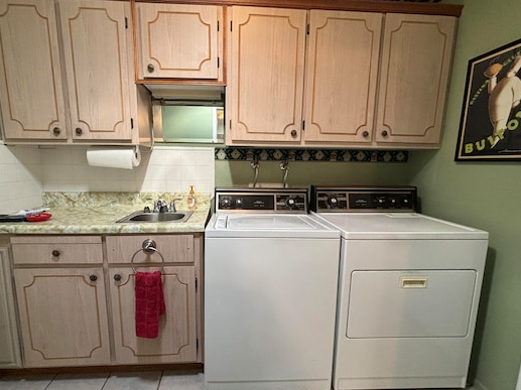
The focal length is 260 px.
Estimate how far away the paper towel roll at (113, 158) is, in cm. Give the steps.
Edges: (86, 158), (141, 157)
True span ≈ 36.5 cm
Span in pixels = √((141 − 86)² + (158 − 157)²) = 55 px
Depth = focal length × true span ÷ span in pixels = 260 × 36.5 ÷ 55 = 172.5 cm
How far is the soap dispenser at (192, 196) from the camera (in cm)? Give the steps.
Edges: (190, 185), (192, 210)
True span ≈ 19.7 cm
Span in pixels = √((192 − 190)² + (210 − 185)²) = 25 px
Depth = focal length × true span ÷ span in pixels = 260 × 19.7 ÷ 25 = 204.9 cm
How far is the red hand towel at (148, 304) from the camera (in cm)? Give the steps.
Edges: (149, 271), (150, 339)
True span ≈ 37.7 cm
Span in pixels = √((150 − 149)² + (339 − 271)²) = 68 px
Depth = focal length × true span ÷ span in pixels = 260 × 37.7 ÷ 68 = 144.1 cm
